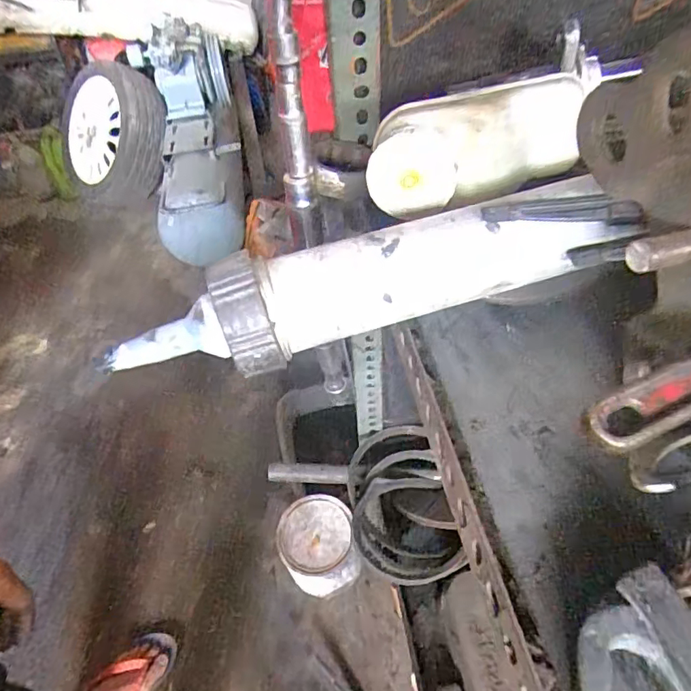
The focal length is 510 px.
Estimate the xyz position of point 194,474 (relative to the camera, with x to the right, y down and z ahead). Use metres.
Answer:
(-0.388, 0.332, 1.322)

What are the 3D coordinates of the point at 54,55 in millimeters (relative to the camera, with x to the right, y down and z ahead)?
(-1136, -1131, 2000)

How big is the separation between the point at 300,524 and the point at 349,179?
81.8 cm

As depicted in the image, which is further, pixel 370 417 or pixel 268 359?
pixel 370 417

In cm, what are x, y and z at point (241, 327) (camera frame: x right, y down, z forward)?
(-5.3, -0.9, 26.0)

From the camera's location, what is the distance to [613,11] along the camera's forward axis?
1.321 feet

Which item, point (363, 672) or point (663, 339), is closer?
point (663, 339)

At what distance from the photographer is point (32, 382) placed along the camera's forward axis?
1571 millimetres

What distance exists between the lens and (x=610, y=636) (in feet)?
0.606

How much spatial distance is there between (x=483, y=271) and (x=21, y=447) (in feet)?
5.021

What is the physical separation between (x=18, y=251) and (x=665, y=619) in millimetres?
2422

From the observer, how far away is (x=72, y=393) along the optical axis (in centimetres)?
152.5

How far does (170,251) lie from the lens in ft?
5.804

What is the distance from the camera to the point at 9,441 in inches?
56.04

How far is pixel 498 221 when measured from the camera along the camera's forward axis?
0.916 feet

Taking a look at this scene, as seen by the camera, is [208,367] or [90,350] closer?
[208,367]

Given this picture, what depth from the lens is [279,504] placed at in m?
1.251

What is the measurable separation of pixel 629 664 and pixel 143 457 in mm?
1368

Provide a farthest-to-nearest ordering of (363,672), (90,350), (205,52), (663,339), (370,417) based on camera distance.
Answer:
(205,52) → (90,350) → (363,672) → (370,417) → (663,339)

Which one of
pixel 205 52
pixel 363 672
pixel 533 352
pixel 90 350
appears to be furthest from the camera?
pixel 205 52

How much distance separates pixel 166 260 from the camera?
1.836 metres

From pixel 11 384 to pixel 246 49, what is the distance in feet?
5.278

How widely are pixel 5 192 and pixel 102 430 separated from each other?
1351 millimetres
